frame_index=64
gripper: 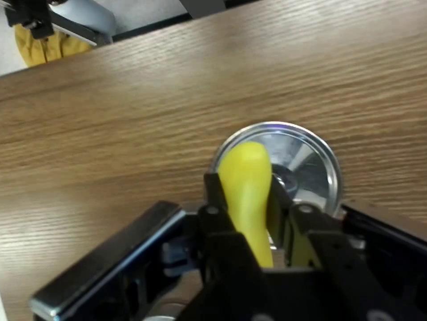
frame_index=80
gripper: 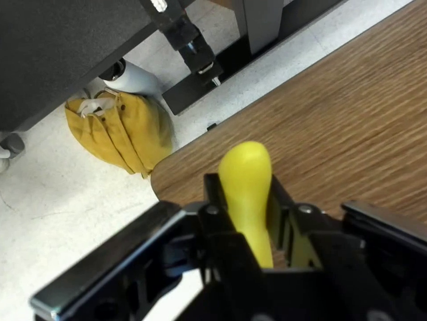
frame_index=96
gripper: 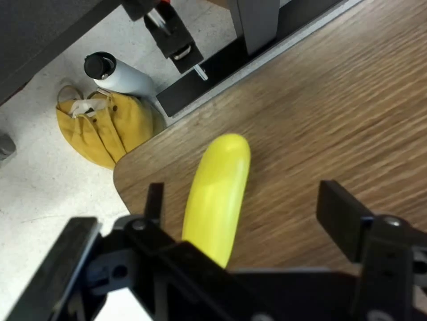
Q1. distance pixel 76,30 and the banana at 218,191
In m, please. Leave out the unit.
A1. 0.130

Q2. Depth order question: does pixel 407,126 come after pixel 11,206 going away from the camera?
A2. no

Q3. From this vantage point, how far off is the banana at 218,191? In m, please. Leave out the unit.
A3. 0.161

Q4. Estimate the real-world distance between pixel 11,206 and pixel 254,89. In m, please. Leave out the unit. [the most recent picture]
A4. 1.043

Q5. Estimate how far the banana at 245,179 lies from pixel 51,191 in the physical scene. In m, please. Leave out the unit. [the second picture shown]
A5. 0.983

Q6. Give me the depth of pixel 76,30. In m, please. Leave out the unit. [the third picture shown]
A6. 0.192

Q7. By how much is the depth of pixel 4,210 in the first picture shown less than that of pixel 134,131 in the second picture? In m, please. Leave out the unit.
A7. 0.517

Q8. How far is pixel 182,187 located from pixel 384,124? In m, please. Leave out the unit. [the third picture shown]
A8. 0.119

